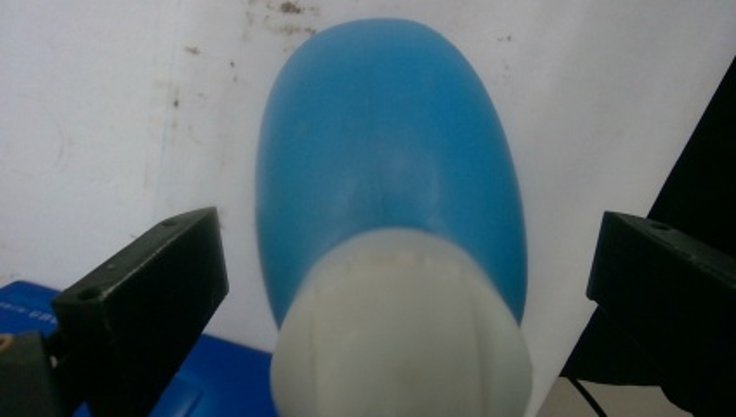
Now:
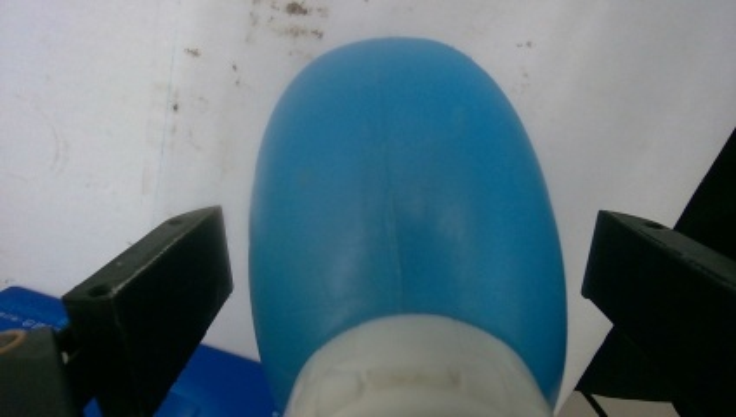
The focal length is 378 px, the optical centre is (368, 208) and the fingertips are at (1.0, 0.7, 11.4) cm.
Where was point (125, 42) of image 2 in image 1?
[128, 42]
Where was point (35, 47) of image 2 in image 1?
[41, 48]
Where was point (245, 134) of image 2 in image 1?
[243, 128]
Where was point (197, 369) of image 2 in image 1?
[199, 356]
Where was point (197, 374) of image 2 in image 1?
[200, 361]
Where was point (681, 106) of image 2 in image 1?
[653, 95]
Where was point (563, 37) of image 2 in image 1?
[541, 31]
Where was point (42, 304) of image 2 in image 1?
[47, 297]
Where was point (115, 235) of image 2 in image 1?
[118, 228]
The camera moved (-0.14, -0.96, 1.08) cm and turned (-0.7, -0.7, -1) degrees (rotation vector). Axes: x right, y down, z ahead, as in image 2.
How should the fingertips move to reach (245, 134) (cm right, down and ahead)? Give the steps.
In image 1: (243, 128)
Lens distortion: small
With the camera's turn undone = (243, 128) rotated by (0.7, 0.7, 1) degrees = (249, 121)
Shift in y = 121 - 134 = -13 px
Pixels from centre = 121 - 208 = -87 px
Depth = (focal length × move down - pixels from centre × move ahead) / shift = (378 × (-0.96) - (-87) × 1.08) / (-13) = (-362.88 - (-93.96)) / (-13) = -268.92 / (-13) = 20.7 cm
Right of the camera = (x - centre x) × depth / focal length = (245 - 368) × 20.7 / 378 = -6.7 cm
Down from the camera = (y - centre y) × depth / focal length = (134 - 208) × 20.7 / 378 = -4.1 cm
From the fingertips = (right, down, depth) - fingertips = (-6.7, -4.1, 20.7) - (1.0, 0.7, 11.4) = (-7.7, -4.8, 9.3) cm
Between the fingers? no
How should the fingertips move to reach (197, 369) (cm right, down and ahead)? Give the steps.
In image 1: (199, 356)
Lens distortion: small
With the camera's turn undone = (199, 356) rotated by (0.7, 0.7, 1) degrees = (203, 347)
Shift in y = 347 - 369 = -22 px
Pixels from centre = 347 - 208 = 139 px
Depth = (focal length × move down - pixels from centre × move ahead) / shift = (378 × (-0.96) - 139 × 1.08) / (-22) = (-362.88 - 150.12) / (-22) = -513 / (-22) = 23.3 cm
Right of the camera ≈ -10.7 cm
Down from the camera ≈ 10.0 cm
From the fingertips = (right, down, depth) - fingertips = (-10.7, 10.0, 23.3) - (1.0, 0.7, 11.4) = (-11.7, 9.3, 11.9) cm
Between the fingers? no
